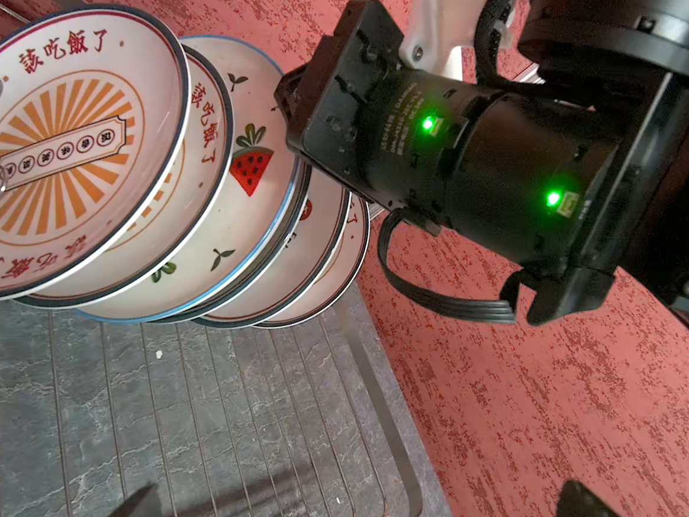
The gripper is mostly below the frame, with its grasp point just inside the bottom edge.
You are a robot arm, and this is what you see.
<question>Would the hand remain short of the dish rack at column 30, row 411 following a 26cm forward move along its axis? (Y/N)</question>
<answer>N</answer>
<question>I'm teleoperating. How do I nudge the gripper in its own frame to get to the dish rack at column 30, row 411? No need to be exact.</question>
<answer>Left 20cm, down 9cm, forward 12cm</answer>
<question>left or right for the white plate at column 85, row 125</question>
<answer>Left</answer>
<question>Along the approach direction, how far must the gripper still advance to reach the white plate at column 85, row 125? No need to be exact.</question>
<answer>18cm</answer>
